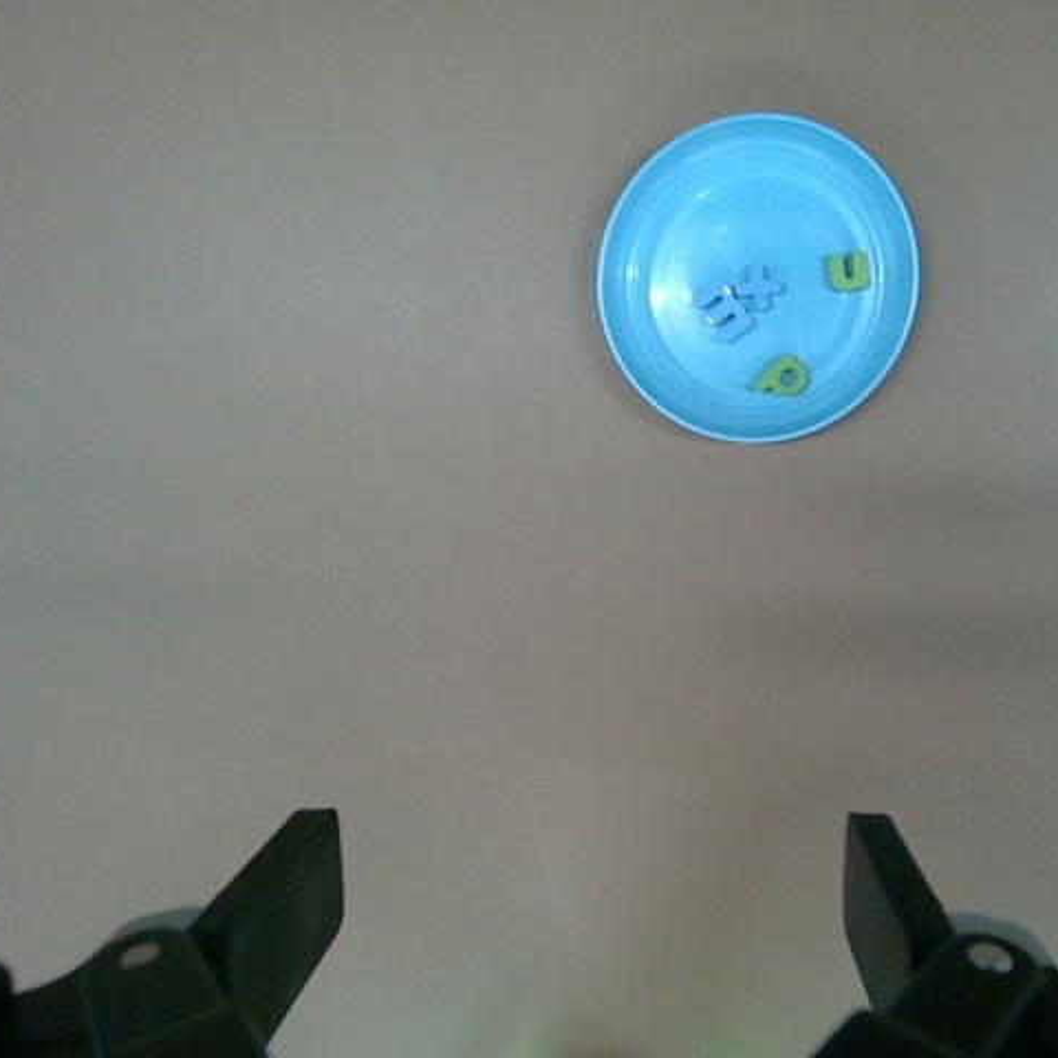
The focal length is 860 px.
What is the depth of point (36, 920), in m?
0.675
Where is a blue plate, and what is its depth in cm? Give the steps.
Location: (759, 252)
Endpoints: (758, 115), (758, 441)
Span in the image = 441 - 115 = 326 px
Physical span ≈ 19.9 cm
Depth = focal length × physical span / span in the image = 860 × 19.9 / 326 = 52.5 cm
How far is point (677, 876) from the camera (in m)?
0.637
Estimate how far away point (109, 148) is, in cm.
56.1
